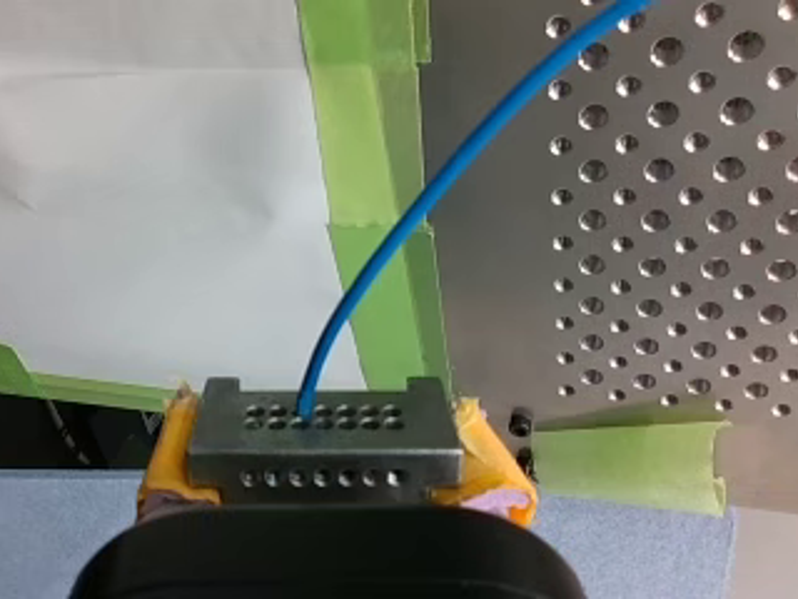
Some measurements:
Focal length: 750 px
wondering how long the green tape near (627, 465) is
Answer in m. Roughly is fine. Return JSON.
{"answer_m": 0.07}

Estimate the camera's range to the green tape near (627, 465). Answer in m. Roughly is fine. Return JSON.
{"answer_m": 0.33}

